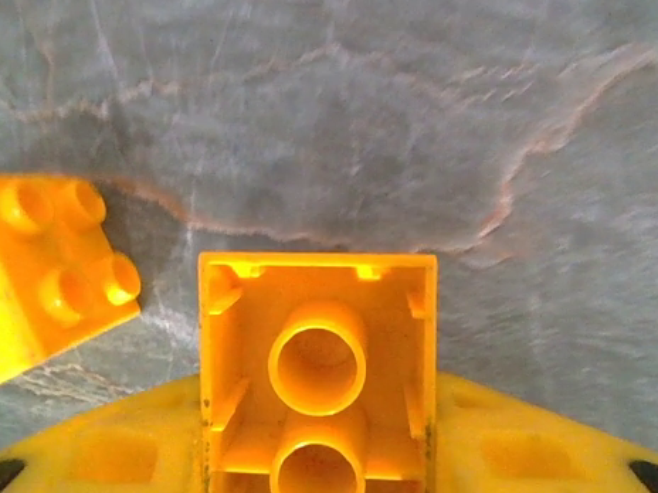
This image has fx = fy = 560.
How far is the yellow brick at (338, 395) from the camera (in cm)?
8.0
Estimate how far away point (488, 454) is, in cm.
6.7
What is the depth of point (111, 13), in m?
0.114
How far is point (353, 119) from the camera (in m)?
0.106
